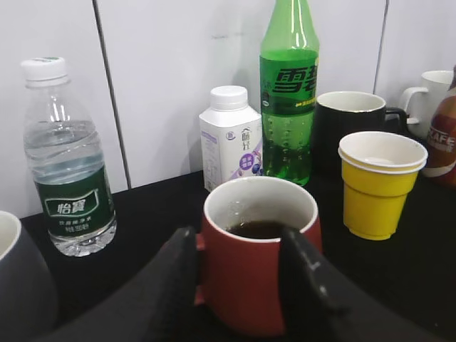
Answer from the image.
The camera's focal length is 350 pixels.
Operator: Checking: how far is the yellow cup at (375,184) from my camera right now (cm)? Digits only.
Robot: 30.0
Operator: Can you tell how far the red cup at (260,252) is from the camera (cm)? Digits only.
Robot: 21.4
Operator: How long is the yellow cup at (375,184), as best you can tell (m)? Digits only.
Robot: 0.102
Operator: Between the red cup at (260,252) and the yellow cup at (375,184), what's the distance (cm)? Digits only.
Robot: 14.1
